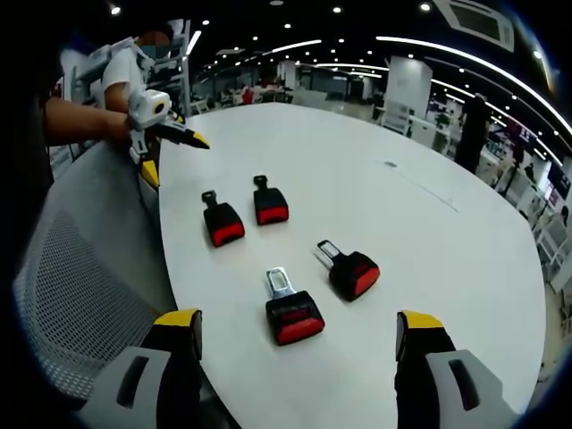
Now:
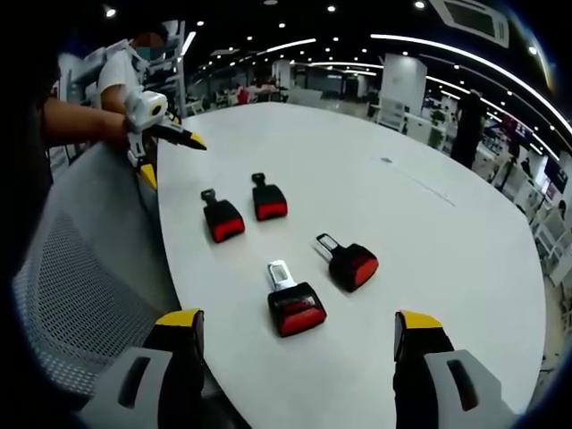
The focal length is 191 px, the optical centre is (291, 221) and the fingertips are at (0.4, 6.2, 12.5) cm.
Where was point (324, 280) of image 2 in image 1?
[324, 287]
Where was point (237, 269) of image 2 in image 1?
[236, 275]
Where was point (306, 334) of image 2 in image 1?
[303, 343]
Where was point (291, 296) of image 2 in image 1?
[290, 304]
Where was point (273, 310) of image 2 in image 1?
[270, 318]
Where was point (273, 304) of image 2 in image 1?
[271, 312]
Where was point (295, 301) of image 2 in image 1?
[293, 310]
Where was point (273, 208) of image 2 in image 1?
[274, 213]
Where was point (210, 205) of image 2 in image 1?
[210, 207]
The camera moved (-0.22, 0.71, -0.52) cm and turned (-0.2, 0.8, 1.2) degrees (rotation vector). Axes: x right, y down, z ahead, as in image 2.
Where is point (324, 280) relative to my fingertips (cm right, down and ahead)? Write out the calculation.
Match in image 1: (324, 287)
Lens distortion: small
With the camera's turn undone = (324, 287) rotated by (0.2, -0.8, -1.2) degrees = (323, 285)
Shift in y = 285 - 280 = 5 px, too small to triangulate
Depth by eye ~ 23.0 cm
Right of the camera ~ 4.2 cm
Down from the camera ~ 7.4 cm
Offset = (right, down, depth) - fingertips = (4.2, 7.4, 23.0) - (0.4, 6.2, 12.5) = (3.8, 1.2, 10.5) cm
Would closing now pinch that exact spot? no
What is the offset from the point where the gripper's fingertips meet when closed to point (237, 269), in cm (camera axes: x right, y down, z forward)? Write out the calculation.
Match in image 1: (236, 275)
Lens distortion: small
With the camera's turn undone = (236, 275) rotated by (0.2, -0.8, -1.2) degrees = (234, 276)
Shift in y = 276 - 269 = 7 px, too small to triangulate
Depth by eye ~ 23.9 cm
Right of the camera ~ -7.2 cm
Down from the camera ~ 6.3 cm
Offset = (right, down, depth) - fingertips = (-7.2, 6.3, 23.9) - (0.4, 6.2, 12.5) = (-7.6, 0.1, 11.4) cm
Would closing now pinch that exact spot? no
